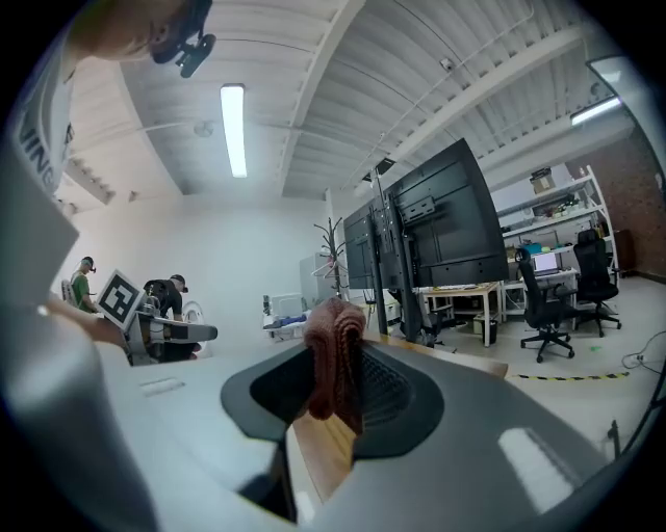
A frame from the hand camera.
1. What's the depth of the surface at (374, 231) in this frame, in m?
0.994 m
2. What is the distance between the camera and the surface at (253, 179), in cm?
232.2 cm
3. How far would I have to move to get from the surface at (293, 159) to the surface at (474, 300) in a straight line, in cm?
408.4 cm
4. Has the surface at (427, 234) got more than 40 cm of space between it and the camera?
yes
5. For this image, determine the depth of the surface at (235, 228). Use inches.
90.5 in
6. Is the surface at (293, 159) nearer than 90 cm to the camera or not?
no
